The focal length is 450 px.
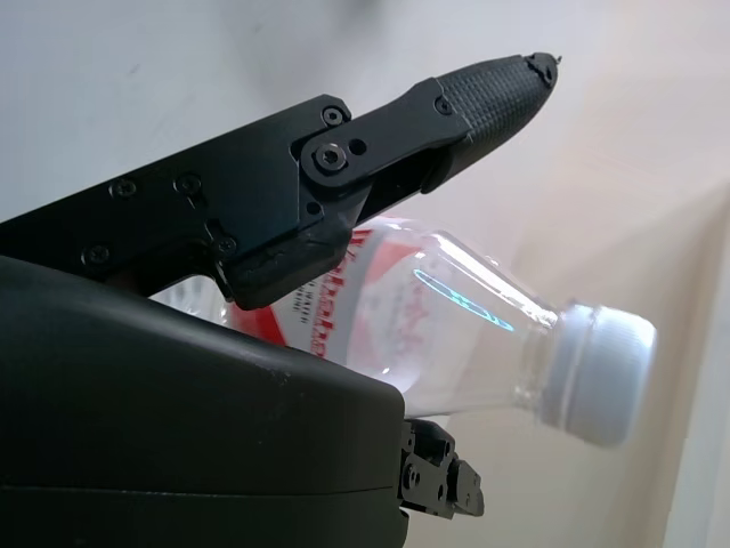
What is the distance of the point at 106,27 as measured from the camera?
154mm

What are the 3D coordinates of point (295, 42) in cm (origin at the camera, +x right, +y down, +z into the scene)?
(-4.0, -11.8, 22.7)

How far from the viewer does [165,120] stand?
175 millimetres

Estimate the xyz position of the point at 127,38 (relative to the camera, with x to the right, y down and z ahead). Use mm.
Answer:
(-89, -85, 160)

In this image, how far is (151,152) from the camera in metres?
0.171

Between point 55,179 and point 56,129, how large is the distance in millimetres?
16

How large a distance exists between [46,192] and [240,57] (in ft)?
0.333

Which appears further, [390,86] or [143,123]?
[390,86]

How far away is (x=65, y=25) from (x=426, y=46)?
0.785 feet

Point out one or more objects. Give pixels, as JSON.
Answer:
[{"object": "bottle", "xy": [456, 332]}]

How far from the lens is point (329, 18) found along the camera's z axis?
0.802 feet

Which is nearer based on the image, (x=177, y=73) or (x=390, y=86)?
(x=177, y=73)

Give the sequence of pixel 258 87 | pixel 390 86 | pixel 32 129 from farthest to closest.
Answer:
1. pixel 390 86
2. pixel 258 87
3. pixel 32 129

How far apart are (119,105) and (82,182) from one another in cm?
3.1

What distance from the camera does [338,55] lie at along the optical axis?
0.252 metres

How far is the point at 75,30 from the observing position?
147 mm

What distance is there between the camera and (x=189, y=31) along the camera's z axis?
0.589ft

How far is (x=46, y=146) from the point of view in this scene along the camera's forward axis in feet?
0.471
